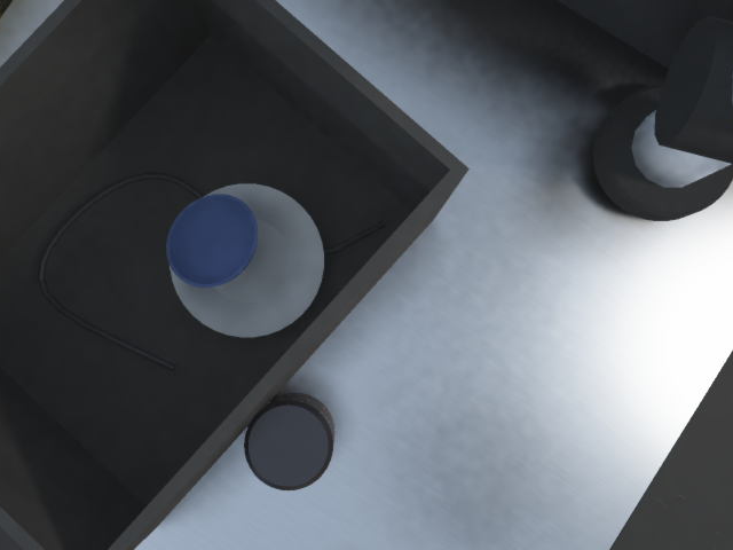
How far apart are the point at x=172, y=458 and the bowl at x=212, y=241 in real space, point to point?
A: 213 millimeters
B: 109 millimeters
A: 213 millimeters
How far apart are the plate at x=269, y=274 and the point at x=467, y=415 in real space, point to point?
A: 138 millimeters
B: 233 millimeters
B: 233 millimeters
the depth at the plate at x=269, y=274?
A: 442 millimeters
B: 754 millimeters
B: 754 millimeters
